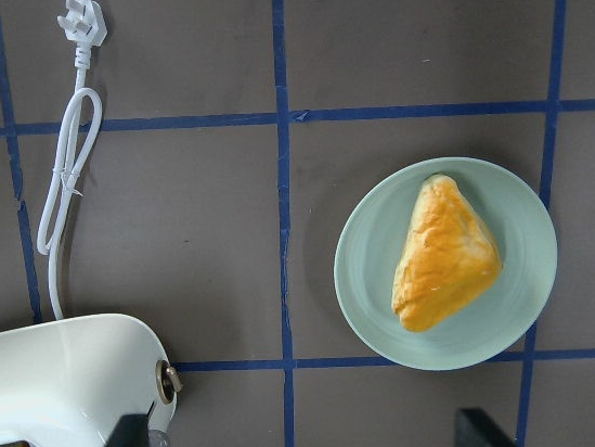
from the fingertips, is the triangular pastry at (450,264) under 0.7m away
(Y/N)
Answer:
Y
